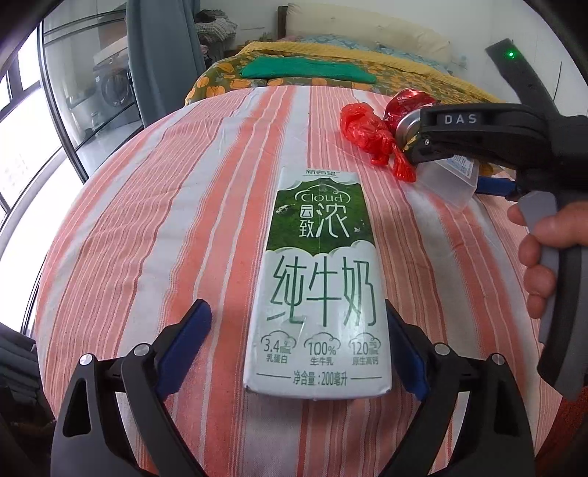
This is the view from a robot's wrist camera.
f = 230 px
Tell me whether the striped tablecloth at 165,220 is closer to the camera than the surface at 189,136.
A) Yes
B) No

A

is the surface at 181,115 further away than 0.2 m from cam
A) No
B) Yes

B

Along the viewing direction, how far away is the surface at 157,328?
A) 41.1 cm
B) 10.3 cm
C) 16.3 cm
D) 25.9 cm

B

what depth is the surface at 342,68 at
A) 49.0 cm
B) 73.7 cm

A

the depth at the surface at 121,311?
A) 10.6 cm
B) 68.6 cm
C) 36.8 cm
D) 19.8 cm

A

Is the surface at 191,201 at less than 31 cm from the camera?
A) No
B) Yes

B

